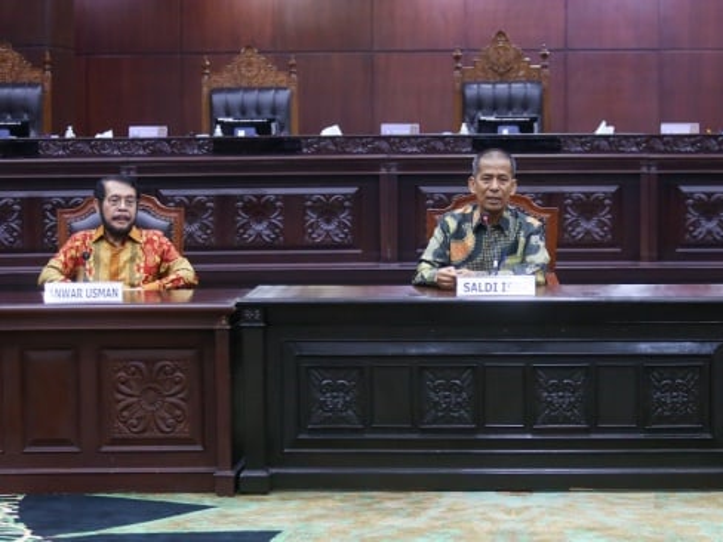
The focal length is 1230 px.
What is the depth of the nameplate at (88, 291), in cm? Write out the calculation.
Opposite edges: (42, 293), (123, 293)
Physical size ≈ 26.1 cm
Apparent size = 123 − 42 = 81 px
Depth = focal length × physical size ÷ apparent size = 1230 × 26.1 ÷ 81 = 396.3 cm
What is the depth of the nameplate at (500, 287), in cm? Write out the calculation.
Opposite edges: (455, 286), (536, 286)
Physical size ≈ 26.2 cm
Apparent size = 536 − 455 = 81 px
Depth = focal length × physical size ÷ apparent size = 1230 × 26.2 ÷ 81 = 397.9 cm
